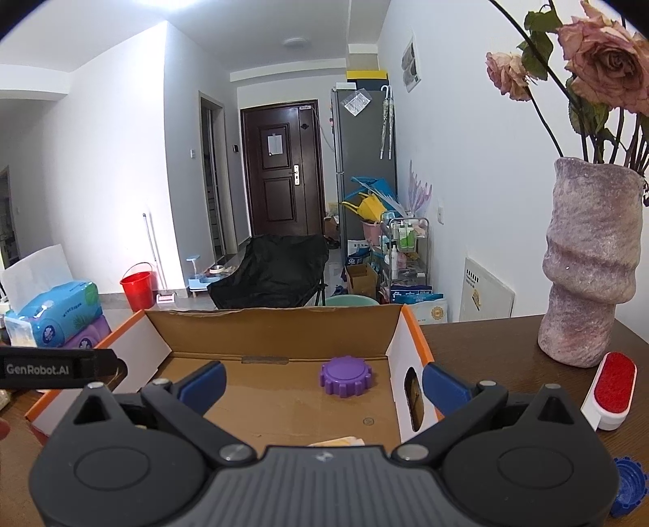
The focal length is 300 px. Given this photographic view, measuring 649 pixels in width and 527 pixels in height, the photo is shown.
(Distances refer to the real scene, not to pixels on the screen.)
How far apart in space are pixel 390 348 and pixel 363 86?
284.0cm

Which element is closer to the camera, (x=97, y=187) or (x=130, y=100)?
(x=130, y=100)

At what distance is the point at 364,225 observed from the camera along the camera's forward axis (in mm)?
2573

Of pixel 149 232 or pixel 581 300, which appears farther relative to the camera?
pixel 149 232

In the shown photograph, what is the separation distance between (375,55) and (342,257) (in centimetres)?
238.4

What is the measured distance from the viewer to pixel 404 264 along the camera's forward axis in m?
1.786

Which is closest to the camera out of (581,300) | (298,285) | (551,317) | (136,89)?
(581,300)

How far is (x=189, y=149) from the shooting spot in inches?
100.87

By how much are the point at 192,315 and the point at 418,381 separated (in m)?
0.261

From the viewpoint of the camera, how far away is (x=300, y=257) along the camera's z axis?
4.995 feet

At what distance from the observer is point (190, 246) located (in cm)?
267.3

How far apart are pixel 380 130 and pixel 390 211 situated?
994 mm

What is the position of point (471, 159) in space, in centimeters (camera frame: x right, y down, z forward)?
(60.5, -55.2, 106.4)

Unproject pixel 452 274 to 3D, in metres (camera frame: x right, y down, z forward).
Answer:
(0.637, -0.089, 1.440)

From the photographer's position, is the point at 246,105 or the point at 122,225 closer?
the point at 122,225

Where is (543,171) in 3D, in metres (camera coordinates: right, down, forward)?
(0.591, -0.330, 0.615)

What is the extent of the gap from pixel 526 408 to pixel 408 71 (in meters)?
2.193

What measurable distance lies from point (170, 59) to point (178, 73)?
20.6 centimetres

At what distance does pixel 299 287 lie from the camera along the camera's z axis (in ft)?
4.812

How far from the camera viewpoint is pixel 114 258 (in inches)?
95.53

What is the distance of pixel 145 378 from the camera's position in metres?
0.300

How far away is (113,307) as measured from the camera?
8.100 feet

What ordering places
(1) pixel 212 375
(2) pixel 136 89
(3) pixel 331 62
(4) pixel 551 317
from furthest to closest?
(3) pixel 331 62
(2) pixel 136 89
(4) pixel 551 317
(1) pixel 212 375
